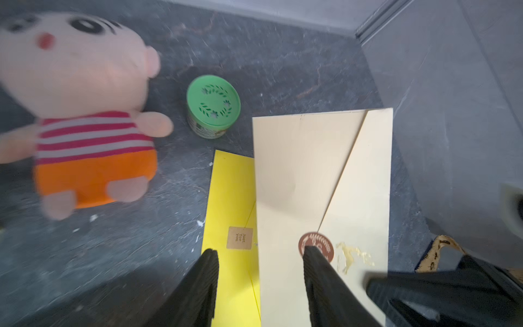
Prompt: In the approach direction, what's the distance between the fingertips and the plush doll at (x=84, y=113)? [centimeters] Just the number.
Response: 10.0

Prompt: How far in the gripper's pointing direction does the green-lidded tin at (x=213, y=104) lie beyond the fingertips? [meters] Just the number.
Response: 0.178

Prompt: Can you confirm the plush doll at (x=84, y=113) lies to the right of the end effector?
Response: No

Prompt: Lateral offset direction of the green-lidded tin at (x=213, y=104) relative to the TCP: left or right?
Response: left

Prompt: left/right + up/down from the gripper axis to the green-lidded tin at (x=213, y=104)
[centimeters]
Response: left: 6.1; up: 3.7

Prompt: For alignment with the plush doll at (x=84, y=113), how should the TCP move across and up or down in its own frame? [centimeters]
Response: left: 15.8; up: 4.6

